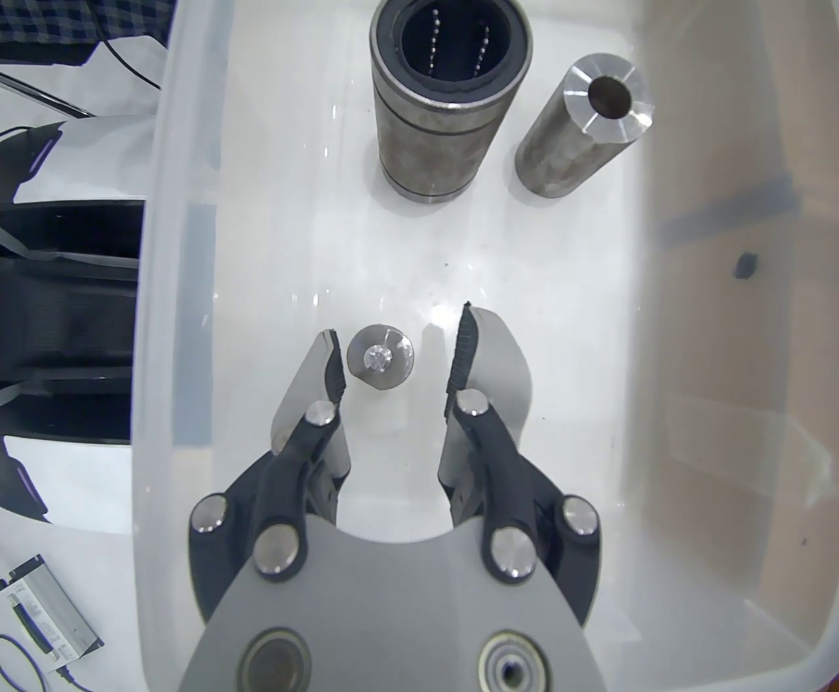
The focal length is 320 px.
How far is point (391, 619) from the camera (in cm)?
4.8
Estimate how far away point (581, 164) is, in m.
0.129
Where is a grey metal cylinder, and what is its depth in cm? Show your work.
Location: (601, 107)
Edge pixels: (554, 93), (608, 161)
Size in pixels = √((608 - 554)² + (161 - 93)²) = 87 px
True size ≈ 3.5 cm
Distance from the camera = focal length × true size / size in pixels = 320 × 3.5 / 87 = 12.9 cm
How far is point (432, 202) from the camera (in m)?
0.162
